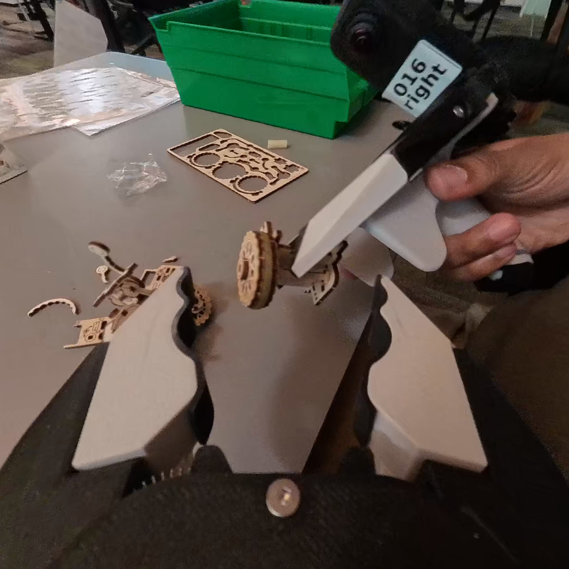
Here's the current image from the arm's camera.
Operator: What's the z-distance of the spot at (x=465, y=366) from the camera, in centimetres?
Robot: 7.9 centimetres
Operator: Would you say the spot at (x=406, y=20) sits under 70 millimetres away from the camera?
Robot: Nope
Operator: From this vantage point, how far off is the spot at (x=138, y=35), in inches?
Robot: 123.3 inches
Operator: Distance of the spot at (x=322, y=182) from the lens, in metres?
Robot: 0.341 metres
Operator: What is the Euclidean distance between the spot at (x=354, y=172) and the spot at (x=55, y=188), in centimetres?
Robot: 34.1 centimetres
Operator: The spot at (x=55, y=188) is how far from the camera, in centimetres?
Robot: 33.5 centimetres
